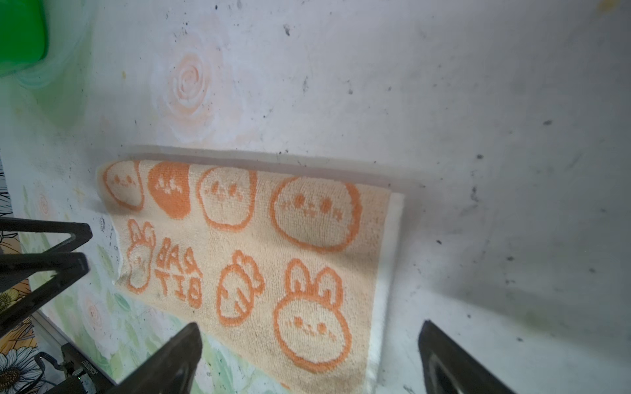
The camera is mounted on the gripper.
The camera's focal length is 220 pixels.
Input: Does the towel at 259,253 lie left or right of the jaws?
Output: left
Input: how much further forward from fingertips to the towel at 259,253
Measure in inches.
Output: 2.2
